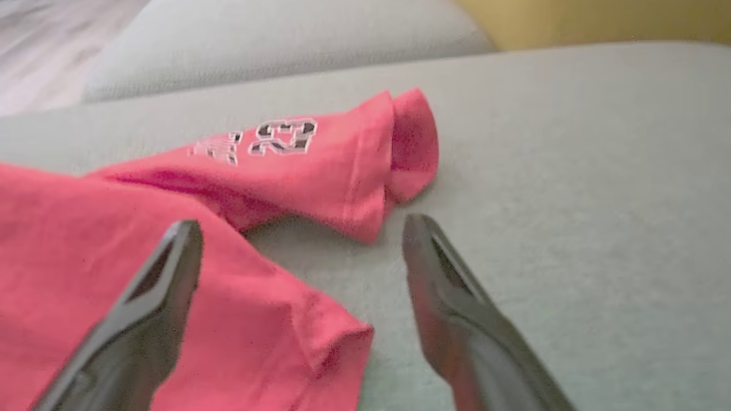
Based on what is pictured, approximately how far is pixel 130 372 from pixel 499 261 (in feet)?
0.616

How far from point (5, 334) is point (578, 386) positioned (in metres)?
0.205

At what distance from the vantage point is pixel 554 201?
0.266m

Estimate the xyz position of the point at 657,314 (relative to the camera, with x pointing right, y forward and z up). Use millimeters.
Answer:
(114, 212, -43)

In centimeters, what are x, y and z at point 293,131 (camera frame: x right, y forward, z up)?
(-3.7, 25.3, 3.8)

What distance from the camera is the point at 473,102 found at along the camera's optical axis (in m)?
0.364

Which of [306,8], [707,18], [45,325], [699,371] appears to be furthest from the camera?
[306,8]

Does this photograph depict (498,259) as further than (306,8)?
No

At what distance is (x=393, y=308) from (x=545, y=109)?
208 millimetres

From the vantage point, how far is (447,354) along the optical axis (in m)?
0.083

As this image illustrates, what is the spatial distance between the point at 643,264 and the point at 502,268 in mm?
60

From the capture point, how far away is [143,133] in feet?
1.138

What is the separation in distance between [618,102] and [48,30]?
8.939 ft

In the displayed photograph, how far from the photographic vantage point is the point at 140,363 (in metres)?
0.074

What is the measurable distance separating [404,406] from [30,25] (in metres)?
3.020

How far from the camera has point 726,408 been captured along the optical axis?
0.182 meters

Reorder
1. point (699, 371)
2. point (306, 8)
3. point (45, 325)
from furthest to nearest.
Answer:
point (306, 8), point (699, 371), point (45, 325)

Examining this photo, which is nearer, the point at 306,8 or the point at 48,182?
the point at 48,182

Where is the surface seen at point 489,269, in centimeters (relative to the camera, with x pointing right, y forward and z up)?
(5.4, 22.9, -2.8)

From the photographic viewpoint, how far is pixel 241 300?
0.583 feet

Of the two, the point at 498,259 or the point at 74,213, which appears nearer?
the point at 74,213

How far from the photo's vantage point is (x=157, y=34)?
0.679m

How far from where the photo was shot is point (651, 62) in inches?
17.04
